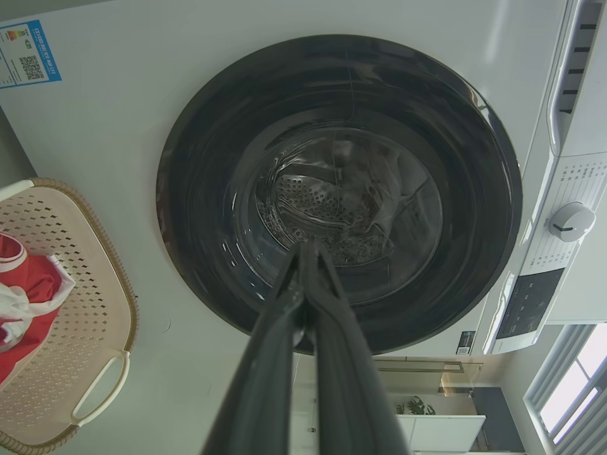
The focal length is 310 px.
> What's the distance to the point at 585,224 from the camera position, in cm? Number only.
39.6
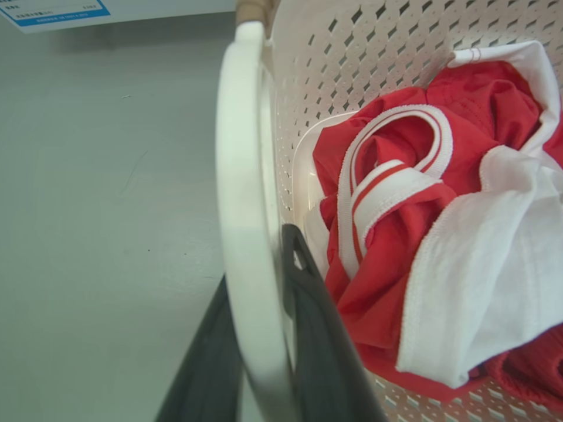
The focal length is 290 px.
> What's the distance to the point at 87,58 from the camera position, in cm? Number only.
23.4
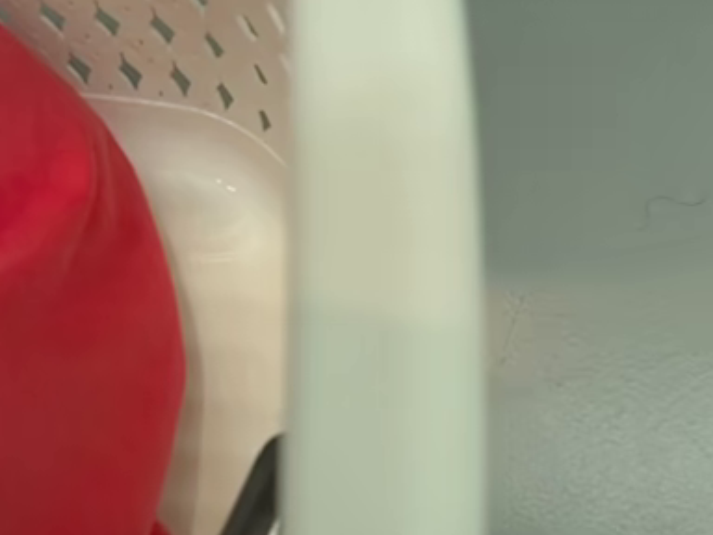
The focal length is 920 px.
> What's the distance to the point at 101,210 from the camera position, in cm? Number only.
16.8
